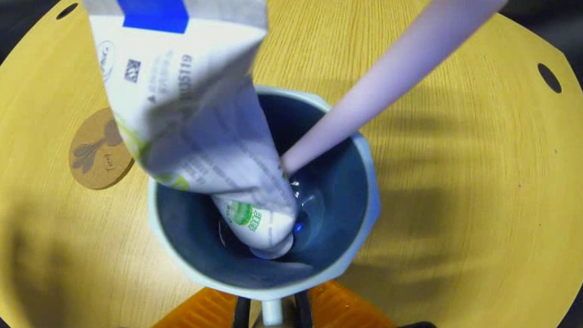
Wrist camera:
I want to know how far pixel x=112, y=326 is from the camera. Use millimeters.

136 millimeters

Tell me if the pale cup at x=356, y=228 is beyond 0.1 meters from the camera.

nope

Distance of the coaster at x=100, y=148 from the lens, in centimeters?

18.1 centimeters

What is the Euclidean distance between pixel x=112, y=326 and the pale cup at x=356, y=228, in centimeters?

22.0 centimeters

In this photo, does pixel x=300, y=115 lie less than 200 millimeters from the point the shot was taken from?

yep

